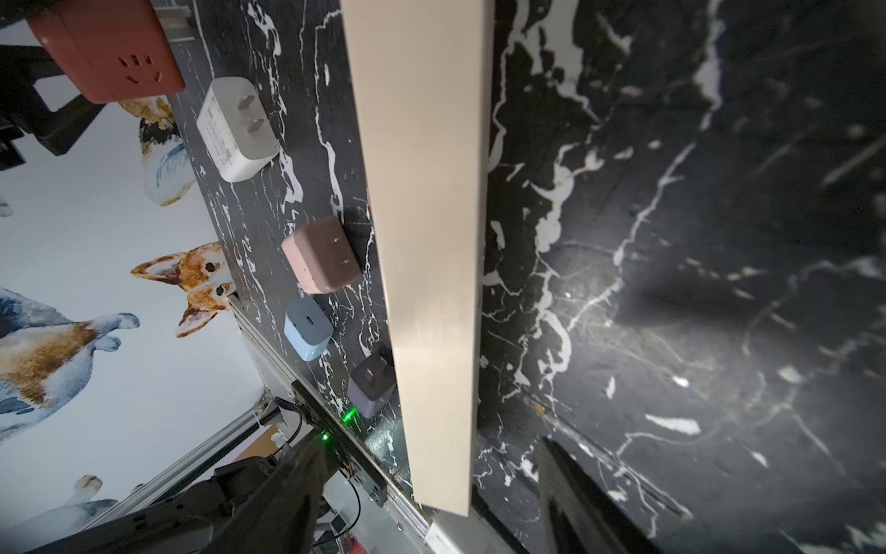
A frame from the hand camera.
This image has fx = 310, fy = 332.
Is the plug at column 232, row 120 further left than the gripper is? (Y/N)
Y
how far forward must the claw go to be level with the pink cube socket
11.2 cm along the approach axis.
i need the depth for the plug at column 232, row 120
The camera is 19.3 cm from the plug at column 232, row 120.
How big a vertical shift, in the end effector's frame, aims the gripper at the plug at column 232, row 120?
Roughly 8.5 cm up.
If you want to line up with the pink cube socket, is it a left or a right move?
Looks like left.
